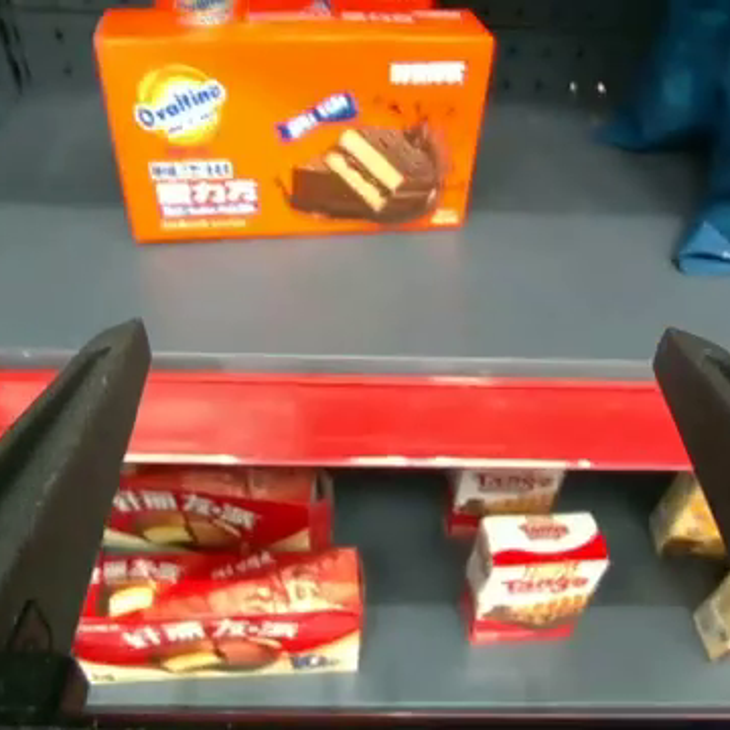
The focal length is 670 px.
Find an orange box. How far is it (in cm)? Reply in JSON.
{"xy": [293, 122], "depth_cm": 32.3}
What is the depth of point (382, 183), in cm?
35.9
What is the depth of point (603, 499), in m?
0.74
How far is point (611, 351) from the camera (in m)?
0.30
